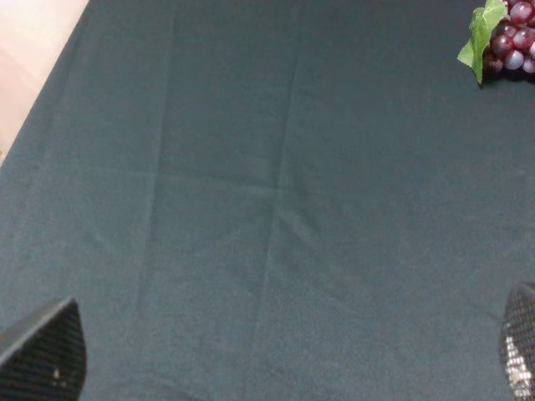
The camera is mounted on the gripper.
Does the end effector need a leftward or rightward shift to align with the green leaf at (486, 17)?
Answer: right
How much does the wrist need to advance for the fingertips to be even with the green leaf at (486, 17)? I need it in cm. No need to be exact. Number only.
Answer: 39
